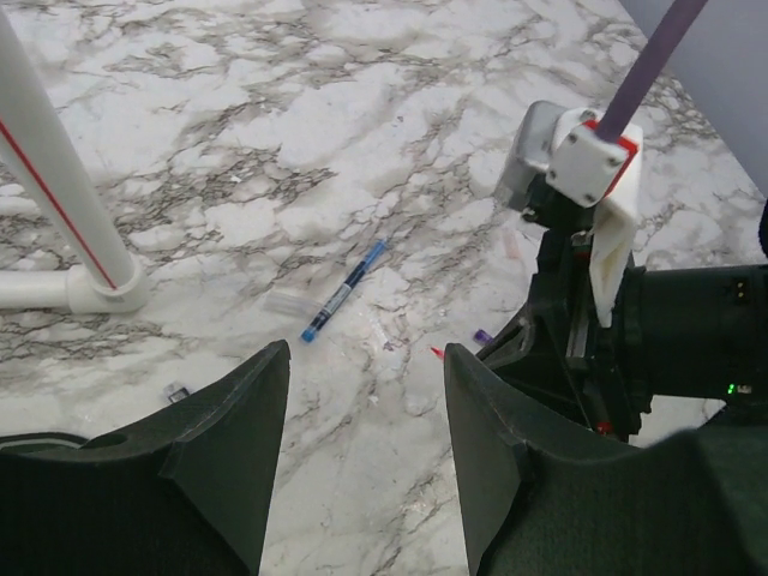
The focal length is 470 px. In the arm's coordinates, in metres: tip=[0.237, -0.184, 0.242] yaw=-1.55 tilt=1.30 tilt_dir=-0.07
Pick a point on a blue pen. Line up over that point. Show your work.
Blue pen: at (346, 288)
Where the gripper would land: (288, 437)
Error right in the picture ≈ 0.038 m
Error up in the picture ≈ 0.120 m
Picture right, in the arm's axes = (cos(yaw), sin(yaw)) = (cos(-1.55), sin(-1.55)) = (0.021, -1.000)
Picture up, in the arm's axes = (-sin(yaw), cos(yaw)) = (1.000, 0.021)
Move = error right × picture right + error up × picture up = 0.038 × (0.021, -1.000) + 0.120 × (1.000, 0.021) = (0.121, -0.035) m
Goal = tip + move = (0.237, -0.184) + (0.121, -0.035) = (0.358, -0.219) m
Length of the move = √(0.121² + (-0.035)²) = 0.126 m
Lined up to begin with (within 0.02 m)? 0.126 ≥ 0.02, so no
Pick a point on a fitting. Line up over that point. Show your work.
Fitting: at (102, 282)
Where the gripper would land: (288, 437)
Error right in the picture ≈ -0.127 m
Error up in the picture ≈ 0.081 m
Picture right, in the arm's axes = (cos(yaw), sin(yaw)) = (cos(-1.55), sin(-1.55)) = (0.021, -1.000)
Picture up, in the arm's axes = (-sin(yaw), cos(yaw)) = (1.000, 0.021)
Move = error right × picture right + error up × picture up = -0.127 × (0.021, -1.000) + 0.081 × (1.000, 0.021) = (0.078, 0.129) m
Goal = tip + move = (0.237, -0.184) + (0.078, 0.129) = (0.315, -0.055) m
Length of the move = √(0.078² + 0.129²) = 0.151 m
Lined up to begin with (within 0.02 m)? 0.151 ≥ 0.02, so no
